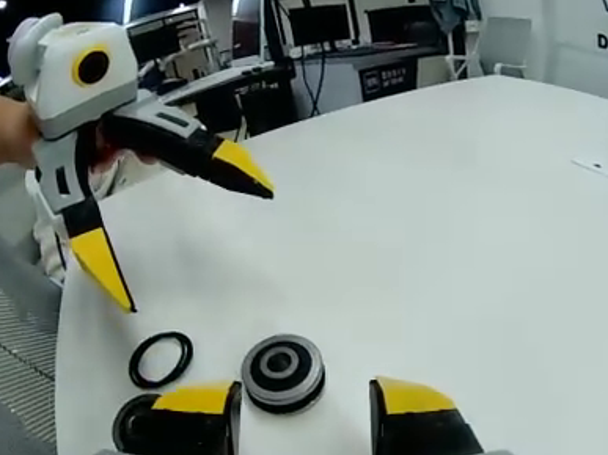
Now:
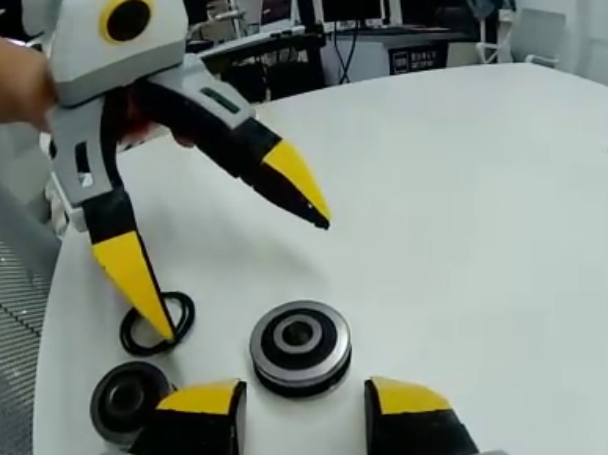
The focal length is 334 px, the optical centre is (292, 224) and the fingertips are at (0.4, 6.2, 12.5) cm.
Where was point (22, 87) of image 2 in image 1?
[8, 131]
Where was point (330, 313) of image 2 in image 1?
[306, 344]
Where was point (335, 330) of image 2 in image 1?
[310, 358]
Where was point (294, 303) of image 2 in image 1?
[276, 337]
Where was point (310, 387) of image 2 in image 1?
[291, 404]
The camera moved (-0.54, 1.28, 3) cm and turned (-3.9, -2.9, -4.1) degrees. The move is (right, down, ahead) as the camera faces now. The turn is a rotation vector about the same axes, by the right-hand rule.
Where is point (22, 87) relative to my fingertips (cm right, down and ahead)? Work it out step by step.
In image 1: (8, 131)
Lens distortion: too large to triangulate
Depth by eye: about 14.7 cm
Right of the camera: about -17.3 cm
Down from the camera: about -8.8 cm
Offset = (right, down, depth) - fingertips = (-17.3, -8.8, 14.7) - (0.4, 6.2, 12.5) = (-17.7, -15.0, 2.2) cm
Would the fingertips close on that exact spot? no
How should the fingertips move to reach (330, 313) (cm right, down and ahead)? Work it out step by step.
In image 1: (306, 344)
Lens distortion: too large to triangulate
Depth by eye: about 14.0 cm
Right of the camera = (x - centre x) * depth / focal length = (330 - 292) * 14.0 / 334 = 1.6 cm
Down from the camera = (y - centre y) * depth / focal length = (313 - 224) * 14.0 / 334 = 3.7 cm
Offset = (right, down, depth) - fingertips = (1.6, 3.7, 14.0) - (0.4, 6.2, 12.5) = (1.2, -2.5, 1.5) cm
Would the fingertips close on that exact spot? no
